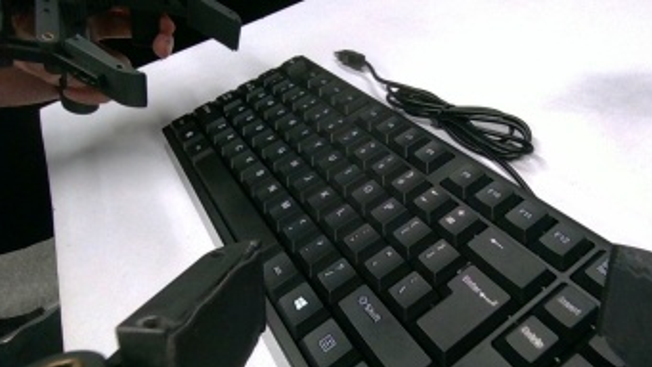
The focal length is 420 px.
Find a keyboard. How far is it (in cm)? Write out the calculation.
Pixel: (433, 274)
Opposite edges: (291, 364), (565, 214)
Size in the image = √((565 − 291)² + (364 − 214)²) = 312 px
Real size ≈ 12.9 cm
Depth = focal length × real size ÷ size in the image = 420 × 12.9 ÷ 312 = 17.4 cm
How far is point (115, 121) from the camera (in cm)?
37.4
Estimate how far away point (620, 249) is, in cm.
8.9
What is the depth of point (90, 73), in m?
0.226
